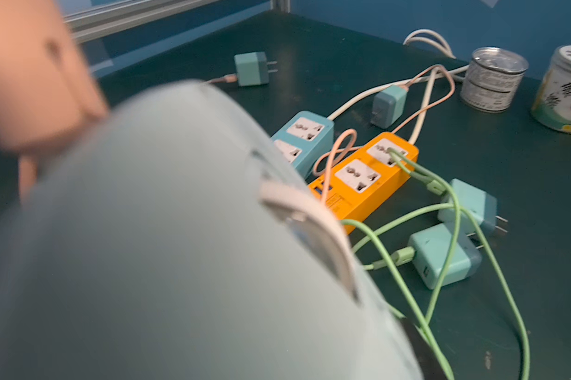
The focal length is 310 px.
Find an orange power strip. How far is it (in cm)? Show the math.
Pixel: (368, 176)
Edge pixels: (351, 154), (389, 196)
Apparent size = √((389 − 351)² + (196 − 154)²) = 57 px
Actual size ≈ 5.3 cm
Depth = focal length × actual size ÷ apparent size = 310 × 5.3 ÷ 57 = 28.8 cm
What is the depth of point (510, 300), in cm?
23.8
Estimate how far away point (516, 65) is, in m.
0.422
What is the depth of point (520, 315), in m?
0.241
